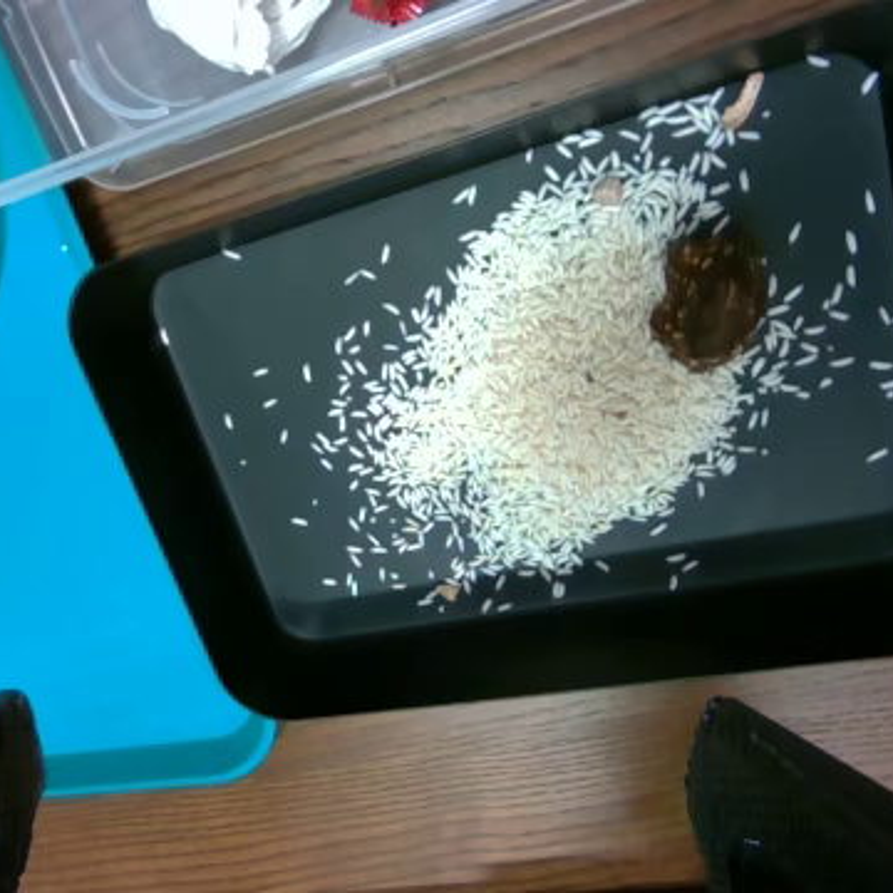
Query: Does aligning the hand with the black tray at x=871, y=569 involve moving right?
Result: yes
Query: Along the approach axis only, how far from the fingertips to the black tray at x=871, y=569? A rough figure will do.
Result: 16 cm
